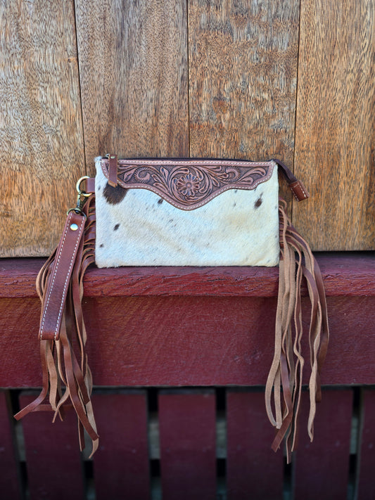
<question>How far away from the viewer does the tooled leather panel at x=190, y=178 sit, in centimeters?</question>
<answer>71.2</answer>
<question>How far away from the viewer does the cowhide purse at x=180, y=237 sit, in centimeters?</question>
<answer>71.0</answer>
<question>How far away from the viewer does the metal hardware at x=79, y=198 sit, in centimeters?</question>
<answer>71.0</answer>
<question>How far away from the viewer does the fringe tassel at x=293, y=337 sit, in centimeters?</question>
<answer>74.7</answer>
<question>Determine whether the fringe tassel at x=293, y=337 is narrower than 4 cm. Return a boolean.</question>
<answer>False</answer>
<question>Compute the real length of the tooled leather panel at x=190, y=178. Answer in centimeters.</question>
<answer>23.1</answer>
